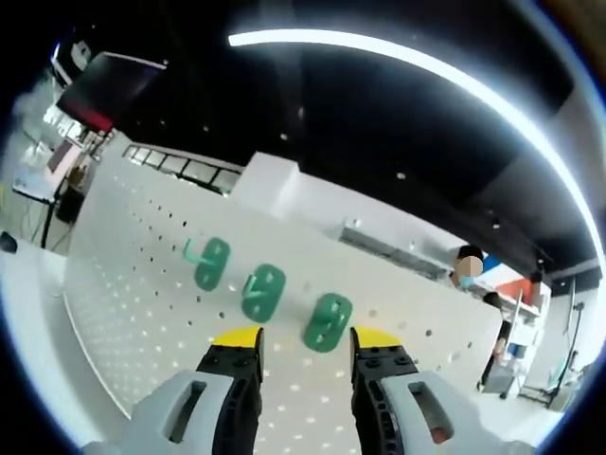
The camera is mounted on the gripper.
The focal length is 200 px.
Which of these two is further from the camera: pixel <429, 249>, the white pegboard located at <142, 284>? Pixel <429, 249>
Any idea how far pixel <261, 80> is from the white pegboard located at <142, 284> in centimeters? No need to be exact. About 230 cm
Is pixel <396, 278> less than 22 cm out from the lens? Reply YES or NO. YES
the camera and pixel <313, 346> more than 21 cm apart? Reply YES or NO. NO
Between pixel <147, 220> and pixel <158, 326>, what's the distance in centimeters? No need to be exact. About 12 cm
Depth estimate for pixel <158, 326>, please. Report lengths in centimeters. No need to be exact. About 14 cm
